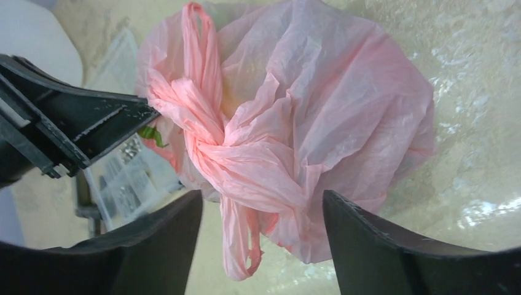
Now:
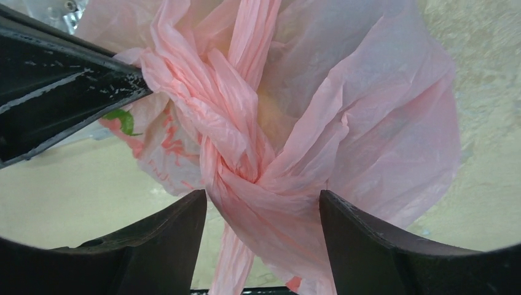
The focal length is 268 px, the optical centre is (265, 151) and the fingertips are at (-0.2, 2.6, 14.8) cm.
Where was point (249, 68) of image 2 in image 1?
[201, 78]
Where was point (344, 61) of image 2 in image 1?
[272, 56]
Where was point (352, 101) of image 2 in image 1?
[285, 79]
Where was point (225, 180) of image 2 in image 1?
[200, 149]
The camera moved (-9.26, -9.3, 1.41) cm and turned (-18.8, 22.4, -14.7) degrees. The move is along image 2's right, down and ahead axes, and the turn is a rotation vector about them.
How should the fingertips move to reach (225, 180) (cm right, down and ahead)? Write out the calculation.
In image 1: (200, 149)
Lens distortion: small
With the camera's turn undone = (200, 149) rotated by (18.8, -22.4, 14.7) degrees = (76, 9)
Shift in y = 9 − 180 = -171 px
Pixels from centre = 9 − 151 = -142 px
Depth = (focal length × move down − pixels from centre × move ahead) ÷ shift = (268 × (-9.3) − (-142) × 1.41) ÷ (-171) = (-2492.4 − (-200.22)) ÷ (-171) = -2292.18 ÷ (-171) = 13.4 cm
Right of the camera = (x − centre x) × depth ÷ focal length = (225 − 265) × 13.4 ÷ 268 = -2.0 cm
Down from the camera = (y − centre y) × depth ÷ focal length = (180 − 151) × 13.4 ÷ 268 = 1.5 cm
From the fingertips = (right, down, depth) − fingertips = (-2.0, 1.5, 13.4) − (-0.2, 2.6, 14.8) = (-1.8, -1.1, -1.4) cm
Between the fingers? maybe
